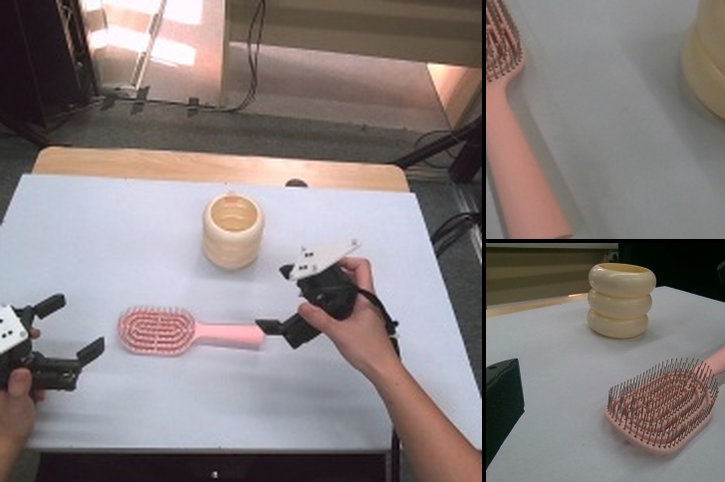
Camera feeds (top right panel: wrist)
Could you estimate how far the brush at (x=519, y=174) is from the camera? 167 mm
Say the depth of the point at (x=511, y=98). 223 mm
what is distance between the brush at (x=519, y=174) and the point at (x=636, y=227) 72 mm
